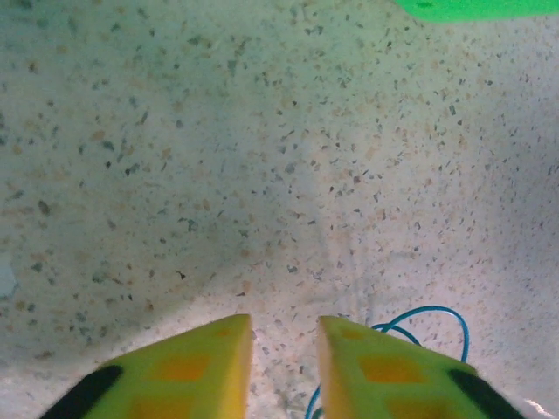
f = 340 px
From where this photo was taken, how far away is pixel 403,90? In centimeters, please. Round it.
13 centimeters

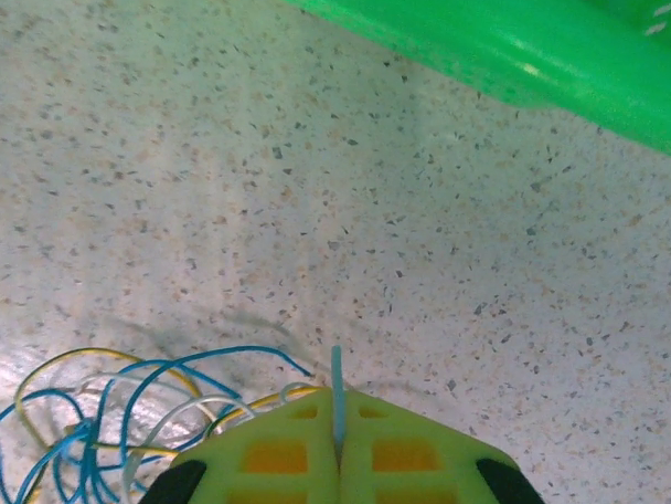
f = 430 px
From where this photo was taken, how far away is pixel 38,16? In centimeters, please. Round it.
15 centimeters

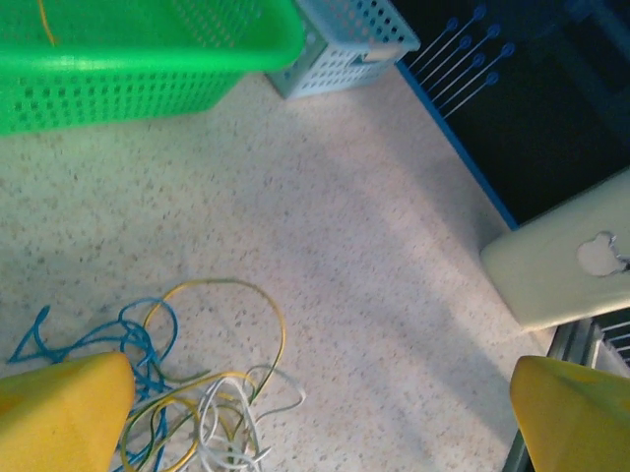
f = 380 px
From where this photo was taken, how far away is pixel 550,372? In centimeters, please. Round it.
8 centimeters

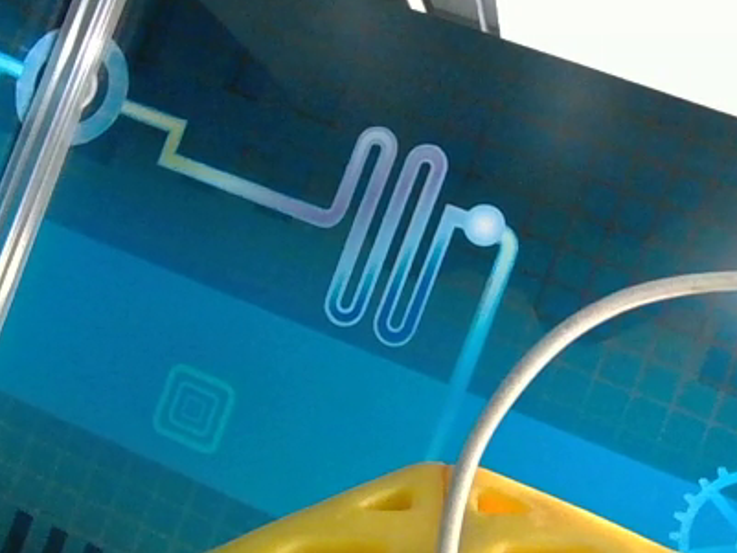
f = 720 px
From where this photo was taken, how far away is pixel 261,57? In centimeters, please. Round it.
74 centimeters

